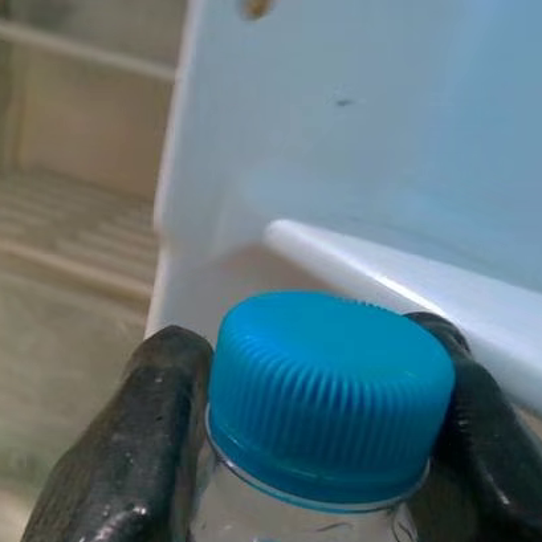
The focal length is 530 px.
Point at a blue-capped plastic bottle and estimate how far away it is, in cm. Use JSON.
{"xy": [331, 387], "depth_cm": 5.9}
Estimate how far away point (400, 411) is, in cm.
6.0
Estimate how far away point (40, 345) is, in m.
0.43
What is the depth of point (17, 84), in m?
0.58
